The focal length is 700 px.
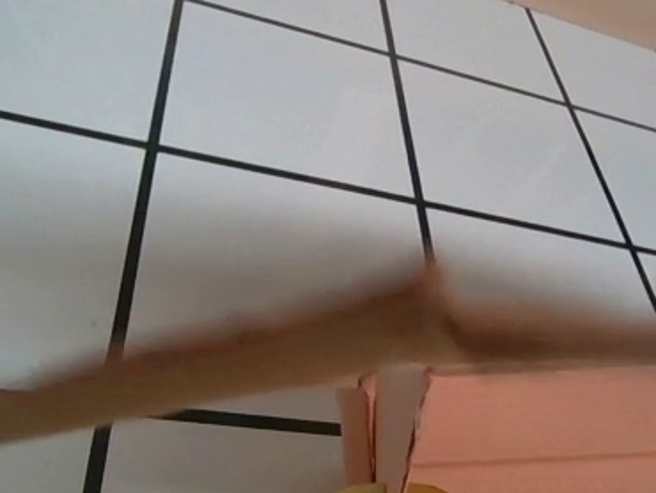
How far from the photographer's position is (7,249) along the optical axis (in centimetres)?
19.9

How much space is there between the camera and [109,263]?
0.677ft

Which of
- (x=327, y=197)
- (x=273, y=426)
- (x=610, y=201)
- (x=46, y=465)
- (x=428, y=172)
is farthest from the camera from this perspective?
(x=610, y=201)

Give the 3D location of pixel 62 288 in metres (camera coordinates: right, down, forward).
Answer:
(-0.072, 0.012, 0.196)

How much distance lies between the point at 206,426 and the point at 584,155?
235 mm

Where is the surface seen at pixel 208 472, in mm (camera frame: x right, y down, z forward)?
(-29, 56, 173)

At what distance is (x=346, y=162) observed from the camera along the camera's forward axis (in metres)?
0.272

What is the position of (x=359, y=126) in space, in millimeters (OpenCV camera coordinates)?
(13, -49, 289)

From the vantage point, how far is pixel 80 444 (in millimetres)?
169

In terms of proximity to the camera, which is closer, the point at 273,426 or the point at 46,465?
the point at 46,465

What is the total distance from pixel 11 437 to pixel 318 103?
0.176m

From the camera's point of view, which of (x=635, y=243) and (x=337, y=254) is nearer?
(x=337, y=254)

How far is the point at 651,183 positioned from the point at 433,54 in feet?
0.412

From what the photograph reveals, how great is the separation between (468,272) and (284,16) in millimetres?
156

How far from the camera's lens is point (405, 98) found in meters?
0.315

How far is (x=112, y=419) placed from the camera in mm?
171

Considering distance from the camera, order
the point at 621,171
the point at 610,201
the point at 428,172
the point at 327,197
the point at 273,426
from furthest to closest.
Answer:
the point at 621,171
the point at 610,201
the point at 428,172
the point at 327,197
the point at 273,426

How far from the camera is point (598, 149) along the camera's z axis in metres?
0.341

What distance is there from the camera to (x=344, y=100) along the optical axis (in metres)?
0.299

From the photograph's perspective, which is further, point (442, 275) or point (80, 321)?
point (442, 275)

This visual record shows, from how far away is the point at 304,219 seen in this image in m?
0.243

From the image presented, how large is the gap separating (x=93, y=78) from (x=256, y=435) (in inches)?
5.80

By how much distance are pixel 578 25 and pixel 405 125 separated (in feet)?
0.672
